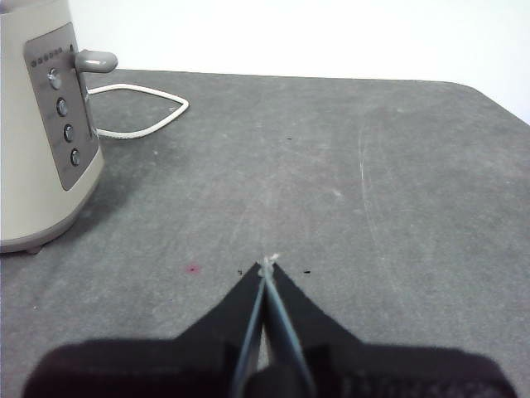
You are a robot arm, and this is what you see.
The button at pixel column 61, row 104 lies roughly 23.5 cm from the fingertips.
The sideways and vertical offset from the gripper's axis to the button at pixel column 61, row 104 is 15.6 cm to the left and 3.6 cm up.
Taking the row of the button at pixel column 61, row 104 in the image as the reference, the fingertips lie below it.
